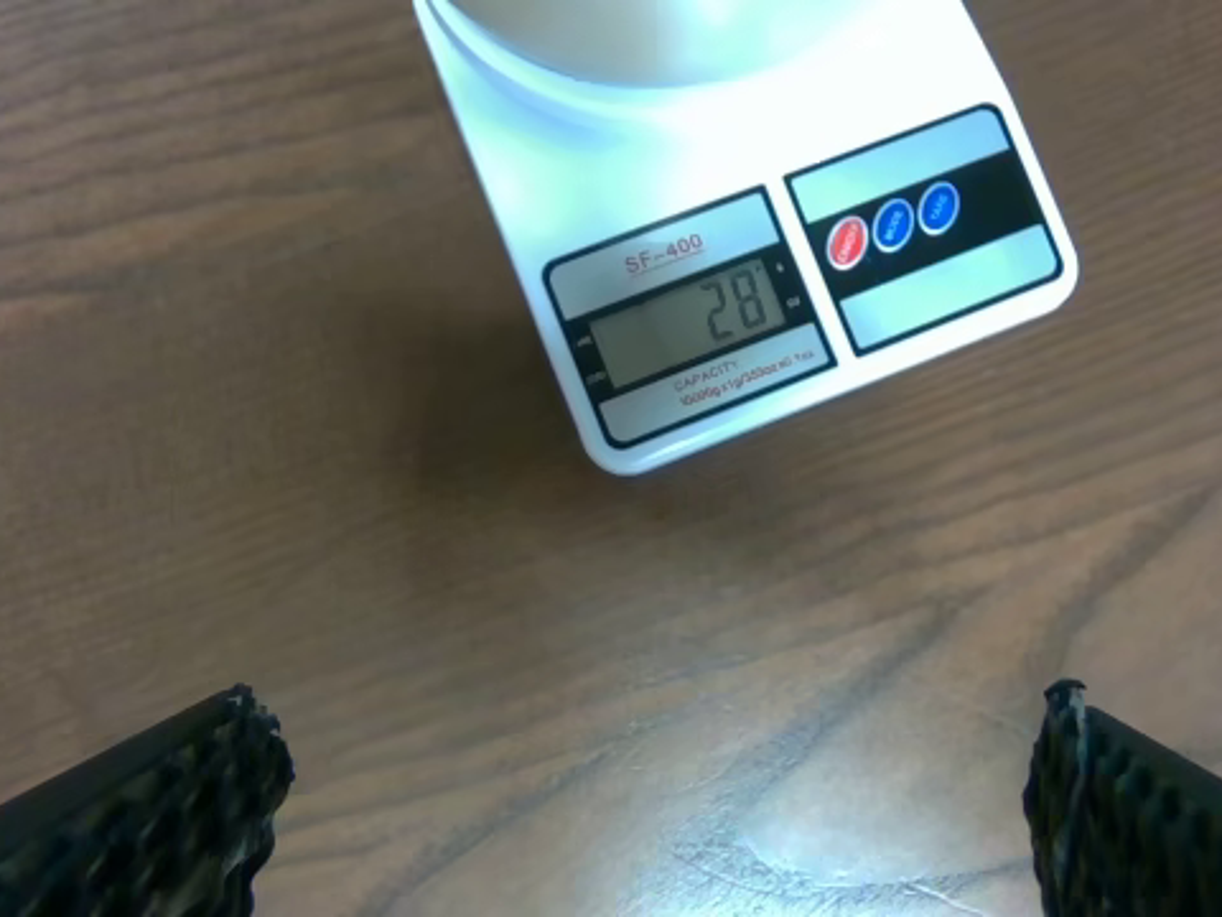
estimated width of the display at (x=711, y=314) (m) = 0.02
